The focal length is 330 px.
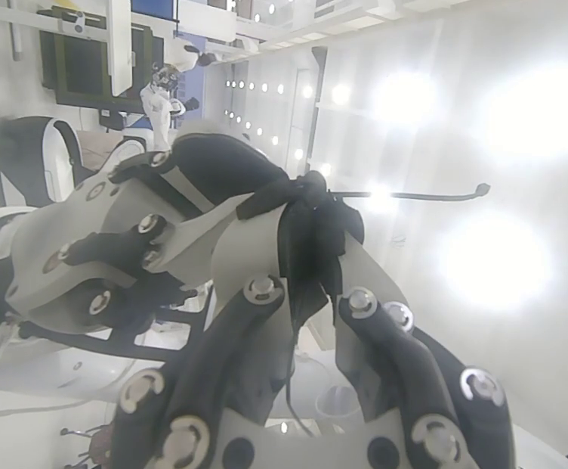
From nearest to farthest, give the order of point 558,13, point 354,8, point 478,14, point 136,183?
1. point 136,183
2. point 558,13
3. point 478,14
4. point 354,8

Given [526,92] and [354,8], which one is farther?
[354,8]

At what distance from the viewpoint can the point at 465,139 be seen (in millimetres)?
3975

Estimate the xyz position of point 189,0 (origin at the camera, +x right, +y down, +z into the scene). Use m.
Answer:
(-1.507, -3.866, 5.514)

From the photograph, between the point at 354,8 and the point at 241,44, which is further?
the point at 241,44

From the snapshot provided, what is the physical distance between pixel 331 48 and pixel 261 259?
7.04 meters

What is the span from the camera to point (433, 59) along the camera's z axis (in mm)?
4428

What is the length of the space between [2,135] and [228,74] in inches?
222.49

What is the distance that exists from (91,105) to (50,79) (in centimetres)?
30.6

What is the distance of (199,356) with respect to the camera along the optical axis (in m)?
0.08

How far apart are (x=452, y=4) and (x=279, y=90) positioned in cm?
365.5

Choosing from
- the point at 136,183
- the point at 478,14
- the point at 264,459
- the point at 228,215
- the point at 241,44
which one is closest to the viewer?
the point at 264,459

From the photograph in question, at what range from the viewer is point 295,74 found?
21.536ft

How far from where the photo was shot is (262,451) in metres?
0.07

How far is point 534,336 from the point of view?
333.2 cm

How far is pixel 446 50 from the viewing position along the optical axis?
4264 mm

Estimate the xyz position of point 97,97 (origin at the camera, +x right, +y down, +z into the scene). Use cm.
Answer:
(-148.4, -112.2, 285.6)

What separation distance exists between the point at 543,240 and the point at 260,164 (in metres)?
4.12

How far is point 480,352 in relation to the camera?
3.80 metres

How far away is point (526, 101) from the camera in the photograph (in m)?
3.38

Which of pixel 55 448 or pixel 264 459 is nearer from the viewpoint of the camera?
pixel 264 459

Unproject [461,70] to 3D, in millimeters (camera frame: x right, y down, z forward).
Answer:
(2342, -2162, 4068)

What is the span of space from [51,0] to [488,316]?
514.9cm
